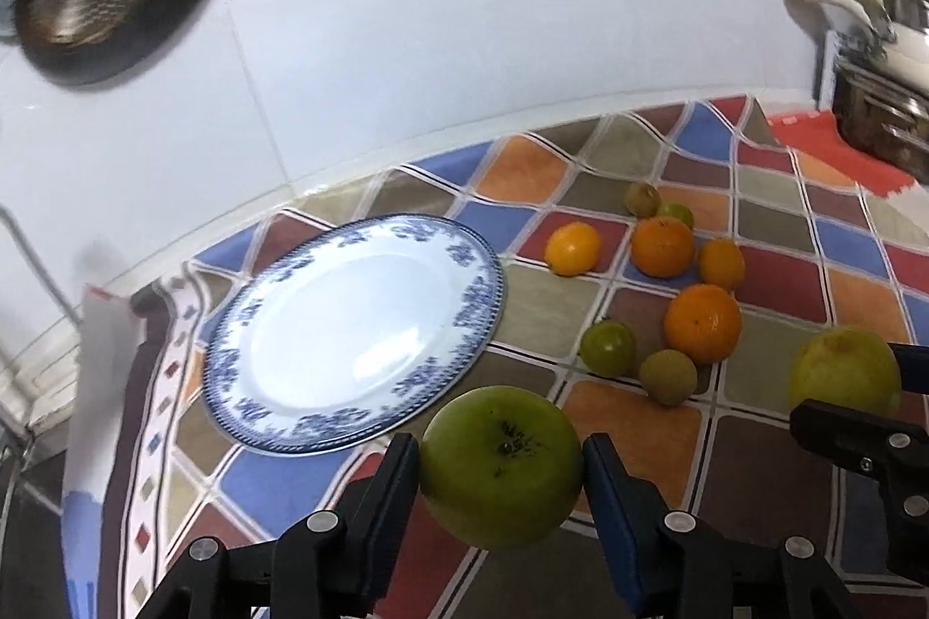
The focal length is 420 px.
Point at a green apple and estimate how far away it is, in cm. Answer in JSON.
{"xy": [503, 471], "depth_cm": 10.0}
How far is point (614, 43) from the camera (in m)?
0.333
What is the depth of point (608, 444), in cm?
10.6
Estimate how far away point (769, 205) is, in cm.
30.3
